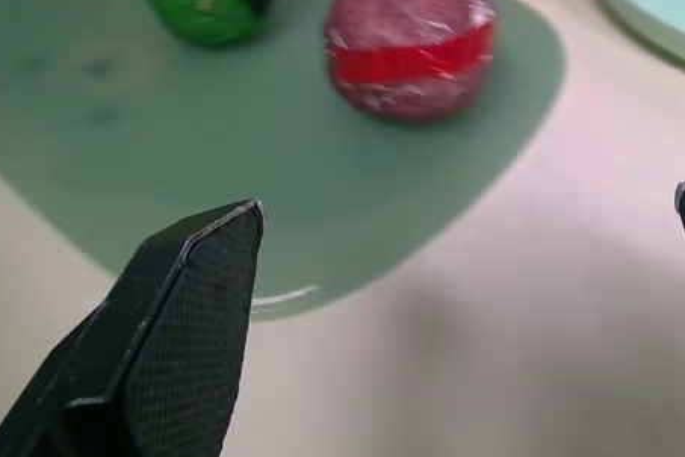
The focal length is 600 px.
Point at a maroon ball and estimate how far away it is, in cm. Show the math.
Pixel: (409, 37)
Endpoints: (323, 30), (492, 46)
Size in the image = sqrt((492 - 323)^2 + (46 - 30)^2) = 170 px
Actual size: about 5.7 cm
Distance from the camera = focal length * actual size / size in the image = 600 * 5.7 / 170 = 20.1 cm
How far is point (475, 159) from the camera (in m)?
0.215
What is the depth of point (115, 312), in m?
0.064
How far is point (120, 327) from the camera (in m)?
0.062
